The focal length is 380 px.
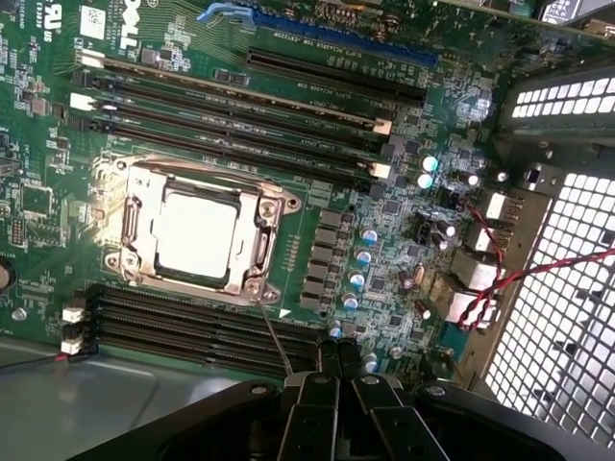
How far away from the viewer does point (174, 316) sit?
0.229 metres

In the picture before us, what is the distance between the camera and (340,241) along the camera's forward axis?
0.710 feet

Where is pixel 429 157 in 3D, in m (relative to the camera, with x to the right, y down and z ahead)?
(0.064, -0.040, 0.197)

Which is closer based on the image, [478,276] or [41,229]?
[478,276]

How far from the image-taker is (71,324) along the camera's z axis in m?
0.213

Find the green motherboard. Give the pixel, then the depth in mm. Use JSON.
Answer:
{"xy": [404, 221], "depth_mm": 214}

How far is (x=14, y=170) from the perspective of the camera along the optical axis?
20.3 cm

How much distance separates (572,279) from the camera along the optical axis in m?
0.154

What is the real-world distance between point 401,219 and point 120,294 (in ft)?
0.554

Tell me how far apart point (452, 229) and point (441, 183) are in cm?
2.6

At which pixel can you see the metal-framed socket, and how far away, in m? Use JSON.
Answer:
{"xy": [135, 206], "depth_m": 0.205}

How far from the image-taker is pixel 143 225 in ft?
0.680

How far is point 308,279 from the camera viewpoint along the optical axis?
0.714ft

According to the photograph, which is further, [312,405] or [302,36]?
[302,36]

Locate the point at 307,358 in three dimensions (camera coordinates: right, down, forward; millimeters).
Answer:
(0, 77, 234)

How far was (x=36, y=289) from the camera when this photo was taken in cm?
22.5

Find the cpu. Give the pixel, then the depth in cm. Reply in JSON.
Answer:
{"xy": [194, 233], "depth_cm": 20.8}

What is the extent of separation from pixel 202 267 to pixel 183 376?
7.7 centimetres

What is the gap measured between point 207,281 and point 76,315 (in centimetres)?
7.3

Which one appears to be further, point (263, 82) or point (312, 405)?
point (263, 82)
